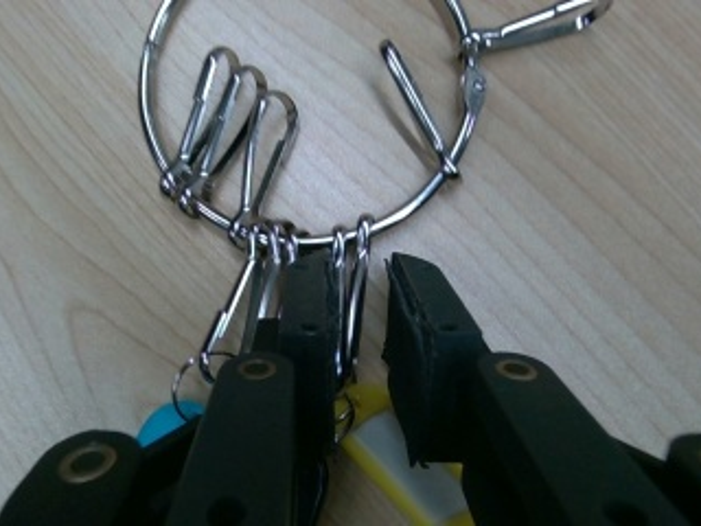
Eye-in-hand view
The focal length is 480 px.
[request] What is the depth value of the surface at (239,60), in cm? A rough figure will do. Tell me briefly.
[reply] Maybe 12 centimeters.
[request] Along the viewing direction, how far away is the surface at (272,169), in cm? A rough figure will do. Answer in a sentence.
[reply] Its depth is about 12 centimeters.
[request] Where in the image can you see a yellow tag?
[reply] (393,450)
